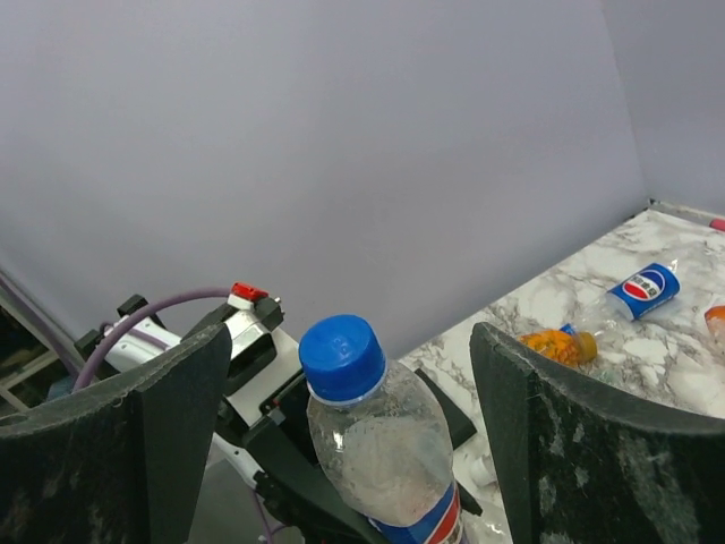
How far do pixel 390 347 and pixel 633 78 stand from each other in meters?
0.645

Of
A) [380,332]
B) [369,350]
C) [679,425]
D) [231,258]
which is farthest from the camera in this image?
[380,332]

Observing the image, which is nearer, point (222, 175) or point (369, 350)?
point (369, 350)

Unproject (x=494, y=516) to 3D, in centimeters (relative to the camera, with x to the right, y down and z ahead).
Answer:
(15.1, 28.3, 51.6)

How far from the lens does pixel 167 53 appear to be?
0.609 m

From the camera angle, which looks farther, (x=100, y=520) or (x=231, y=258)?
(x=231, y=258)

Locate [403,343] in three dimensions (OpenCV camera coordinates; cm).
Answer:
(7.4, 13.5, 87.5)

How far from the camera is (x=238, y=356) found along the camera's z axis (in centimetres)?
25.2

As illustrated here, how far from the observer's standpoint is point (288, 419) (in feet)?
0.896

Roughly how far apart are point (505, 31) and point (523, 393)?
2.508ft

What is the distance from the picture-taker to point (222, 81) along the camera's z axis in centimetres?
63.8

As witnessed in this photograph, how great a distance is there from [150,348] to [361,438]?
15.27 inches

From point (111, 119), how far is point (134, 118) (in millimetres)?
30

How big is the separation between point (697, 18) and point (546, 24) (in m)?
0.204

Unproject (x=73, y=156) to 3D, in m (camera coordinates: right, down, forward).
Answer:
(-0.420, -0.170, 0.629)

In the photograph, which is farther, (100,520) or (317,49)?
(317,49)

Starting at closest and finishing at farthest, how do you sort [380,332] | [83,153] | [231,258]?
[83,153]
[231,258]
[380,332]

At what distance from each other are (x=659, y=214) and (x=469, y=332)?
414 millimetres

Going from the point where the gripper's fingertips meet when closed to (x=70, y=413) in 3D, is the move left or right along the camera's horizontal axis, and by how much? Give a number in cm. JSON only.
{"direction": "left", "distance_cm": 4.6}

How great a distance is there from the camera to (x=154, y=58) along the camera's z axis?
0.609 m

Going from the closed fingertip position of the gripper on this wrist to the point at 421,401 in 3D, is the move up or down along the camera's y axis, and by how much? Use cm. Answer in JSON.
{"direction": "down", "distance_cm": 3.2}

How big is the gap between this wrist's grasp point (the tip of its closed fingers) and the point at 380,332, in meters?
0.713

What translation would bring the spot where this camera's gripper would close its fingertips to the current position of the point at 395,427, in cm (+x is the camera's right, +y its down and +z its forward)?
(1.7, 3.9, 2.1)

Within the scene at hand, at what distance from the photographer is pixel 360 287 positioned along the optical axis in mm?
811

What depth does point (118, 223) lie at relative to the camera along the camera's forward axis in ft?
2.216

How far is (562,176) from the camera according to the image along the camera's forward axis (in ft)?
2.701

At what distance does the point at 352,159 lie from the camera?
0.724 metres
